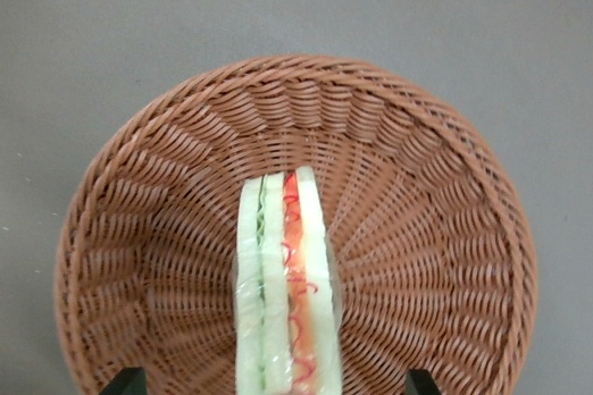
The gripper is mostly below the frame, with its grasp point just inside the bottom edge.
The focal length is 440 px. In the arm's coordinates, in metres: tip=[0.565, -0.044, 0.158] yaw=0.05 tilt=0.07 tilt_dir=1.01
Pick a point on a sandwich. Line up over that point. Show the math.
Sandwich: pixel (286, 303)
Where the gripper would land: (281, 334)
Gap right in the image ≈ 0.003 m
Gap up in the image ≈ 0.012 m
Image right, in the arm's axes = (cos(yaw), sin(yaw)) = (cos(0.05), sin(0.05)) = (0.999, 0.050)
Image up, in the arm's axes = (-sin(yaw), cos(yaw)) = (-0.050, 0.999)
Move = gap right * image right + gap up * image up = 0.003 * (0.999, 0.050) + 0.012 * (-0.050, 0.999) = (0.002, 0.012) m
Target = tip + move = (0.565, -0.044) + (0.002, 0.012) = (0.567, -0.032) m
Length of the move = sqrt(0.002^2 + 0.012^2) = 0.012 m
Already lined up (within 0.02 m)? 0.012 < 0.02, so yes
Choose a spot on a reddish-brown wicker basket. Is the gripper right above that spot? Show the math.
Reddish-brown wicker basket: pixel (435, 241)
Where the gripper would land: (281, 334)
Gap right in the image ≈ 0.106 m
Gap up in the image ≈ 0.031 m
Image right, in the arm's axes = (cos(yaw), sin(yaw)) = (cos(0.05), sin(0.05)) = (0.999, 0.050)
Image up, in the arm's axes = (-sin(yaw), cos(yaw)) = (-0.050, 0.999)
Move = gap right * image right + gap up * image up = 0.106 * (0.999, 0.050) + 0.031 * (-0.050, 0.999) = (0.104, 0.036) m
Target = tip + move = (0.565, -0.044) + (0.104, 0.036) = (0.669, -0.008) m
Length of the move = sqrt(0.104^2 + 0.036^2) = 0.110 m
Lined up (within 0.02 m)? 0.110 >= 0.02, so no
